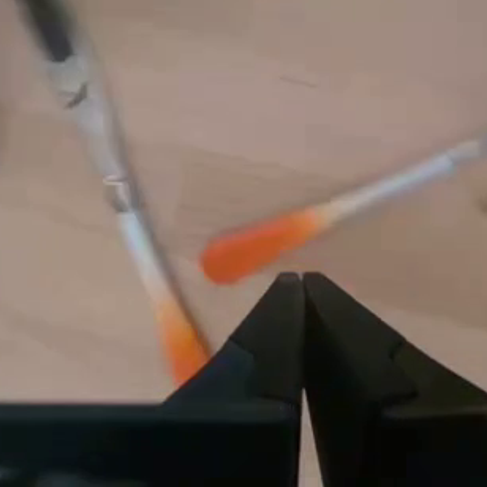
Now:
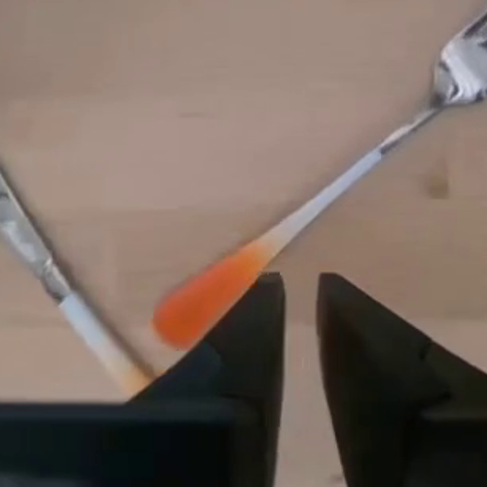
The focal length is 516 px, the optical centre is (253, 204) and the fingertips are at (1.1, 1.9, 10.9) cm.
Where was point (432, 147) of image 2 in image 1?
out of view
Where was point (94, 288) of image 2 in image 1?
[152, 211]
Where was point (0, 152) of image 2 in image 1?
[105, 64]
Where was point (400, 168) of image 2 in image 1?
[465, 181]
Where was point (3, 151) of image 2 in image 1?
[108, 63]
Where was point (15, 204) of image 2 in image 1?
[107, 117]
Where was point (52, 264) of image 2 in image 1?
[121, 179]
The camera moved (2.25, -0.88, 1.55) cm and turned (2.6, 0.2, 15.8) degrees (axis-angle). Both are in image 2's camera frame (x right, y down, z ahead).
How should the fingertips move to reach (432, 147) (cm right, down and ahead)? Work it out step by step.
Match in image 1: out of view, so can't triangulate
Depth ≈ 17.1 cm
Right of the camera = (x - centre x) · depth / focal length = (432 - 253) · 17.1 / 516 = 5.9 cm
Down from the camera = (y - centre y) · depth / focal length = (147 - 204) · 17.1 / 516 = -1.9 cm
Offset = (right, down, depth) - fingertips = (5.9, -1.9, 17.1) - (1.1, 1.9, 10.9) = (4.8, -3.8, 6.2) cm
Would closing now pinch that exact spot? no
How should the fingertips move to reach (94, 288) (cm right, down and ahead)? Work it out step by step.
Match in image 1: (152, 211)
Lens distortion: small
With the camera's turn undone = (152, 211) rotated by (-2.6, -0.2, -15.8) degrees = (159, 262)
Shift in x = 159 - 94 = 65 px
Pixels from centre = 159 - 253 = -94 px
Depth = (focal length · move right - pixels from centre · move ahead) / shift = (516 · 2.25 - (-94) · 1.55) / 65 = (1161 - (-145.7)) / 65 = 1306.7 / 65 = 20.1 cm
Right of the camera = (x - centre x) · depth / focal length = (94 - 253) · 20.1 / 516 = -6.2 cm
Down from the camera = (y - centre y) · depth / focal length = (288 - 204) · 20.1 / 516 = 3.3 cm
Offset = (right, down, depth) - fingertips = (-6.2, 3.3, 20.1) - (1.1, 1.9, 10.9) = (-7.3, 1.4, 9.2) cm
Would closing now pinch that exact spot? no
